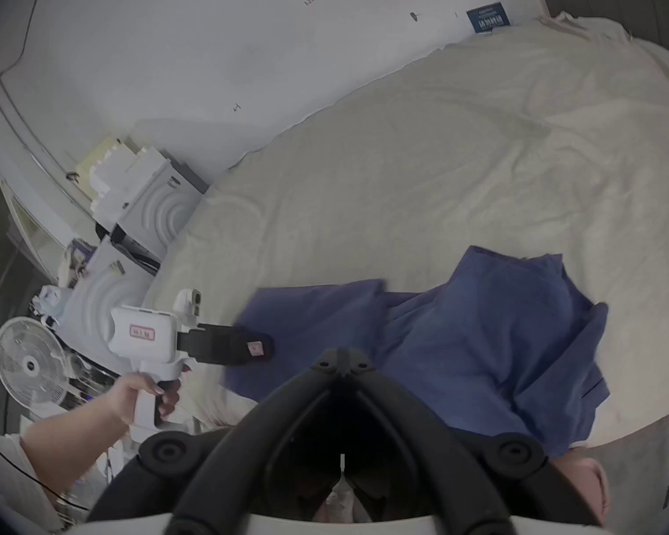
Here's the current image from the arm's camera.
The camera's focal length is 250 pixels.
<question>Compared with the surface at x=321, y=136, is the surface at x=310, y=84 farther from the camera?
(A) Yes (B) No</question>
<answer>A</answer>
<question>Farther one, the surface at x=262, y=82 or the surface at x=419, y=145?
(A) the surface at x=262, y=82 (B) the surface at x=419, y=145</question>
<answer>A</answer>
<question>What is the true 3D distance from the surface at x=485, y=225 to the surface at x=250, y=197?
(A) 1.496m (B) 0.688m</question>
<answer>B</answer>
